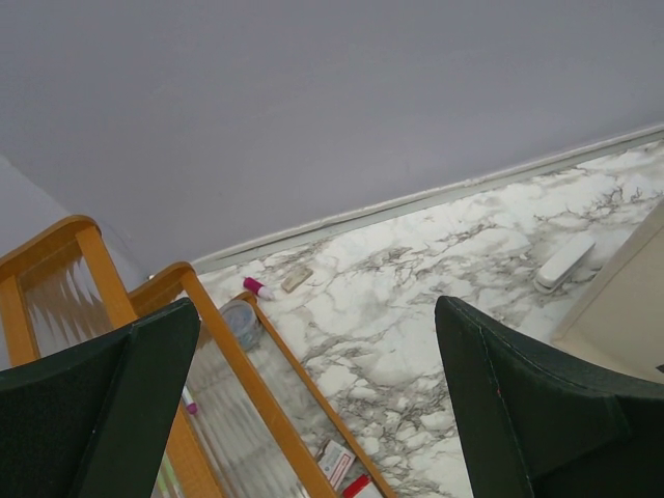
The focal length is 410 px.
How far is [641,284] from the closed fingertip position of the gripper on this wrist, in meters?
0.369

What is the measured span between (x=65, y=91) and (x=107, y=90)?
4.4 cm

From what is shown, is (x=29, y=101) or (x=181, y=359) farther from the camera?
(x=29, y=101)

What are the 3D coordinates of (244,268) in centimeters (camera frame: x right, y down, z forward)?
(-16.1, 2.4, 71.7)

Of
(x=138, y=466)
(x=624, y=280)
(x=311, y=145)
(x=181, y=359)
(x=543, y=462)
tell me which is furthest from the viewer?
(x=311, y=145)

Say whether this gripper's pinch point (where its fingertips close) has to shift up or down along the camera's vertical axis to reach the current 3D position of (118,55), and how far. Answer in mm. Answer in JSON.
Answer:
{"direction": "up", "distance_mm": 240}

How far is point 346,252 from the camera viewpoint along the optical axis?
69.3cm

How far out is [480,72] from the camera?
566 mm

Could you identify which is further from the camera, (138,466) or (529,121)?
(529,121)

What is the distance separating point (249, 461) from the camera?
52.0cm

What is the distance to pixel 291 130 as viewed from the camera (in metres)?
0.578

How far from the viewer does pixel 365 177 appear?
68.2cm

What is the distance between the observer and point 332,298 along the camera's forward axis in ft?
2.128

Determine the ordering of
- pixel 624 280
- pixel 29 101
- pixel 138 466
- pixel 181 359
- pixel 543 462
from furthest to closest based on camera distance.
pixel 29 101 → pixel 624 280 → pixel 181 359 → pixel 138 466 → pixel 543 462

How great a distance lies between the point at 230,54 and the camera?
1.558 ft

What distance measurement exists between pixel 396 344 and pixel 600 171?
0.464 metres

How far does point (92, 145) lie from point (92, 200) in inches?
4.09

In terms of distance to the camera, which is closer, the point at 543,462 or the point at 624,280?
the point at 543,462

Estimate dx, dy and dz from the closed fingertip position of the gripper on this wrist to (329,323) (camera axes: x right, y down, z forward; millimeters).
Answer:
(-3, 87, 476)

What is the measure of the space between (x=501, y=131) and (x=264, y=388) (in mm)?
541

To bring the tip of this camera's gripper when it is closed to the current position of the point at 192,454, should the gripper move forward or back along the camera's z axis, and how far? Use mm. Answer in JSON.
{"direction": "forward", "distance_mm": 116}

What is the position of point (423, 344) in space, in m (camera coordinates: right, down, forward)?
(0.125, 0.128, 0.577)

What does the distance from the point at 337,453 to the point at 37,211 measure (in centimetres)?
50.2

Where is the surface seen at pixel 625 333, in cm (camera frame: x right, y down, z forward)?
(31.3, 8.6, 43.6)

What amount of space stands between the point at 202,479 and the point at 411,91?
52.2 centimetres

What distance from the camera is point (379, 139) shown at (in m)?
0.625

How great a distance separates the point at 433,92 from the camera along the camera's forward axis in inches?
22.74
